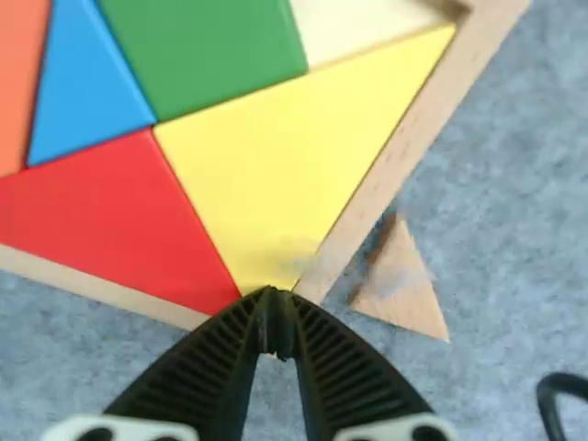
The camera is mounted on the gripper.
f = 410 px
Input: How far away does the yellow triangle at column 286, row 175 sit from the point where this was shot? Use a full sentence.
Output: The distance from the camera to the yellow triangle at column 286, row 175 is 10.0 cm.
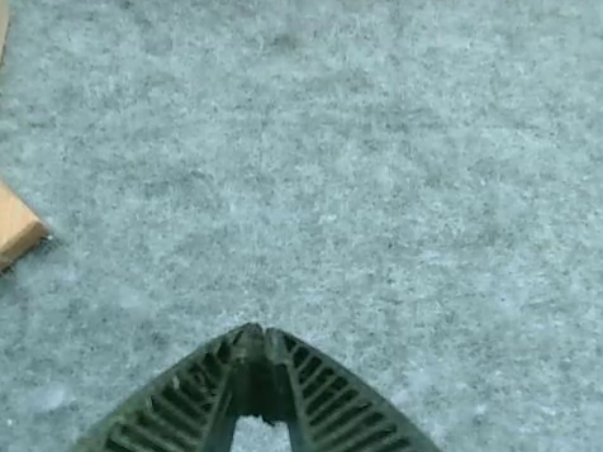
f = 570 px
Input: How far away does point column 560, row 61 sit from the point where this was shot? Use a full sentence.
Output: The distance from the camera to point column 560, row 61 is 20.5 cm.
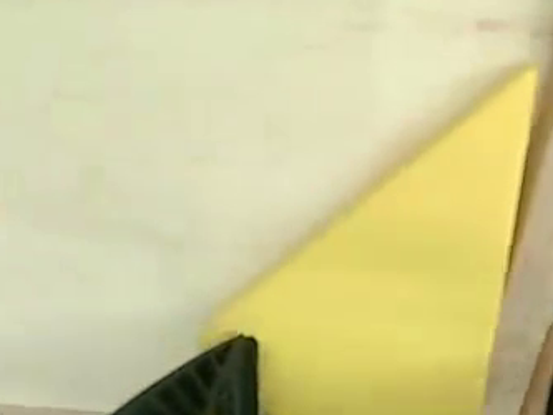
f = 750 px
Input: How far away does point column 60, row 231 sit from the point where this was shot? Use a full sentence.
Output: The distance from the camera to point column 60, row 231 is 12.5 cm.
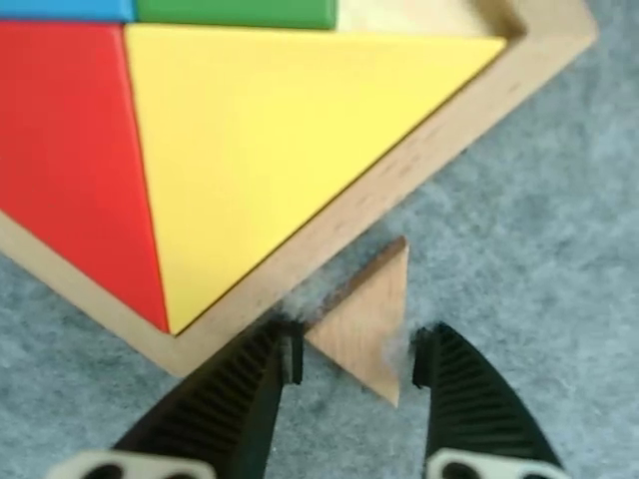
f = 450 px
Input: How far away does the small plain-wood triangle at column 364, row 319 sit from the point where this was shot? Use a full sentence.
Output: The distance from the camera to the small plain-wood triangle at column 364, row 319 is 11.3 cm.
